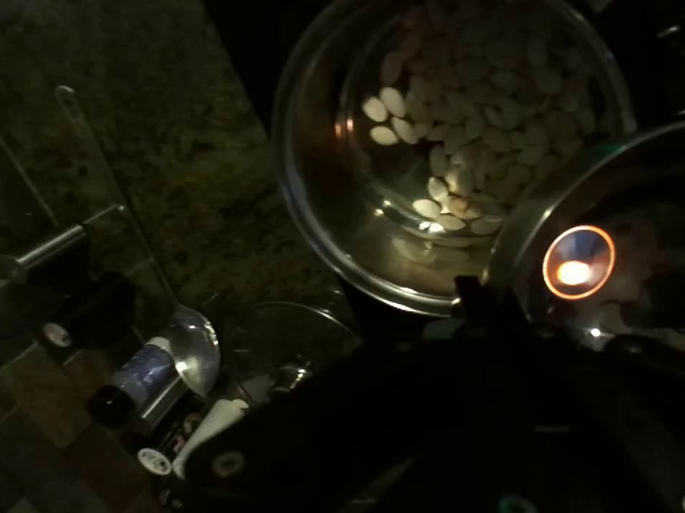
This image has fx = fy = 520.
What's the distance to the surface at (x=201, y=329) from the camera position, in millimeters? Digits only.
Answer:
594
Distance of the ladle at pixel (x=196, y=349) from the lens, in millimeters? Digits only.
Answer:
598
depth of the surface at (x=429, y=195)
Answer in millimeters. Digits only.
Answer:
365
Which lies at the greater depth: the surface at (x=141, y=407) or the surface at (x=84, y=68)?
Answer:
surface at (x=141, y=407)
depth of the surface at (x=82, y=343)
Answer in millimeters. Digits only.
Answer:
576
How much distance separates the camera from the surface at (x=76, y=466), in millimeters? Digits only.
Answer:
616
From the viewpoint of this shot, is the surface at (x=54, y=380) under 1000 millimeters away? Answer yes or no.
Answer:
Yes.
